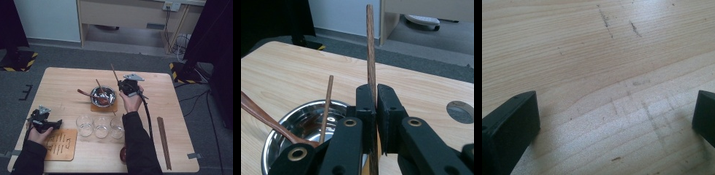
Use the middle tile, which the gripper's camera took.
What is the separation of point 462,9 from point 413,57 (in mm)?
467

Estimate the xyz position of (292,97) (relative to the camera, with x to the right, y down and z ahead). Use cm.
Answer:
(-13.4, 2.0, 32.6)

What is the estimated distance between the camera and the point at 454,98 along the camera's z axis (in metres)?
0.297

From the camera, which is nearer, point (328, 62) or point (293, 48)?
point (328, 62)

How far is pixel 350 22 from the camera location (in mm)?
1529

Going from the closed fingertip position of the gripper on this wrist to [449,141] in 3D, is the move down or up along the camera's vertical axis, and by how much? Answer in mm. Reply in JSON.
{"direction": "down", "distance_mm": 75}

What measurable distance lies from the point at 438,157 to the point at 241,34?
4.436 feet

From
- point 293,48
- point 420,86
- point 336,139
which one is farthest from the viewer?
point 293,48

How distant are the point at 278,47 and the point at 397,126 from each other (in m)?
0.489

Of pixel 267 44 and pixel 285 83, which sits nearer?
pixel 285 83

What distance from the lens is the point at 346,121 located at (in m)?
0.073

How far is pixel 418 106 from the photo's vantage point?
0.949 feet

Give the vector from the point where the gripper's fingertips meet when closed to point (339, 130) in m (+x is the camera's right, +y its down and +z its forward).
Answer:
(-0.018, 0.010, -0.046)

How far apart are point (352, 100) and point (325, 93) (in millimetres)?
59

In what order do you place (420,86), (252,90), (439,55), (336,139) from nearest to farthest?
(336,139) → (420,86) → (252,90) → (439,55)

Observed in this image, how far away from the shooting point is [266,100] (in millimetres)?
325

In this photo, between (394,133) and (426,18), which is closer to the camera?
(394,133)

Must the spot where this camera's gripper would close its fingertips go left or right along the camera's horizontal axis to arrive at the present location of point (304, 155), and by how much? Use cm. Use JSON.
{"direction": "left", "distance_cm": 3.0}

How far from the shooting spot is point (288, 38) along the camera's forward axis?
1.494 m

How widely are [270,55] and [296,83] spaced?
0.159 metres

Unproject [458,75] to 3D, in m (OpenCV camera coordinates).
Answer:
(0.758, -0.090, 1.171)

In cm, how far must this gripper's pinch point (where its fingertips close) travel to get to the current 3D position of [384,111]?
3.5

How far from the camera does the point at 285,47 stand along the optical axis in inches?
18.57

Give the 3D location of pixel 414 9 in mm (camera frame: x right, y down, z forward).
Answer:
(447, -607, 1224)

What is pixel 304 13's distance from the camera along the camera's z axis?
131.7 cm

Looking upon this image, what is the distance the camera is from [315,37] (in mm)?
1720

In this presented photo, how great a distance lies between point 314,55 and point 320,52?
0.020 meters
